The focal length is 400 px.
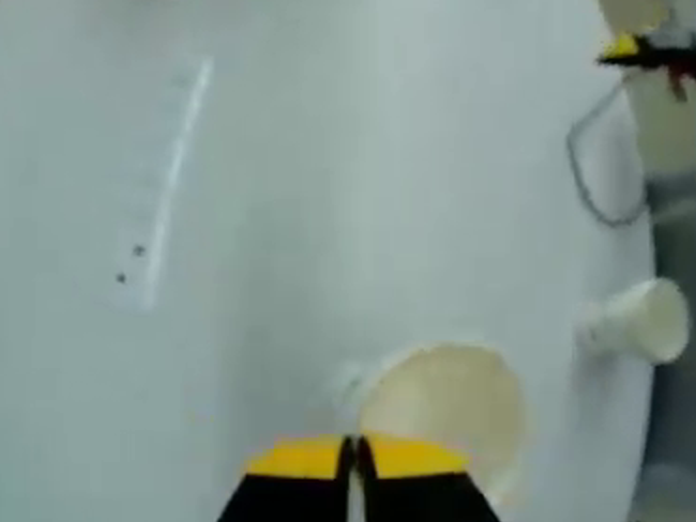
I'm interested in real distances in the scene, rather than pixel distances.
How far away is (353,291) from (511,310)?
6.29 inches

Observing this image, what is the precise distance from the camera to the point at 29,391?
320 mm

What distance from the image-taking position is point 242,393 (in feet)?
1.13

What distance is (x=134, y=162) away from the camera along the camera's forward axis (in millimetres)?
380

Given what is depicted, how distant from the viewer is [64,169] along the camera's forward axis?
37.2cm

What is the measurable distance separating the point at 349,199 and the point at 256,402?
0.21 metres

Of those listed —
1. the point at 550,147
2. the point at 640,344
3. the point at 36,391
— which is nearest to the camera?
the point at 640,344

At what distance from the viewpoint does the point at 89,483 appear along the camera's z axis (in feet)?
1.01

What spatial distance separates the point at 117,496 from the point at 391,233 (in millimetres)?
395

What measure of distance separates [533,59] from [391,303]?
381 mm

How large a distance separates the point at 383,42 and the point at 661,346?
441 millimetres

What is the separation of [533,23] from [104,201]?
0.61 meters

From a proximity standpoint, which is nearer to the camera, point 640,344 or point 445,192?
point 640,344

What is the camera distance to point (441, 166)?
1.316 ft

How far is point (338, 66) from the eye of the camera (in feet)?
1.37

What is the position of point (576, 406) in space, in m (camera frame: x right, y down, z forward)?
(0.248, 0.156, 0.361)

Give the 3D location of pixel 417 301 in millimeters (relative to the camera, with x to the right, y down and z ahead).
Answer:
(65, 38, 372)

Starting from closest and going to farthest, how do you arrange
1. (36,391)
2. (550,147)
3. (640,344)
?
(640,344), (36,391), (550,147)

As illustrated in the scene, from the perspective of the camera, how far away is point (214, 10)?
428 mm

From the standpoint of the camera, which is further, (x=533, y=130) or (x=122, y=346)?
(x=533, y=130)

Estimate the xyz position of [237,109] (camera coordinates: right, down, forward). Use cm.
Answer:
(-11.9, -16.3, 39.9)

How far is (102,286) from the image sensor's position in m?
0.35

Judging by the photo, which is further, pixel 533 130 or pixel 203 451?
pixel 533 130
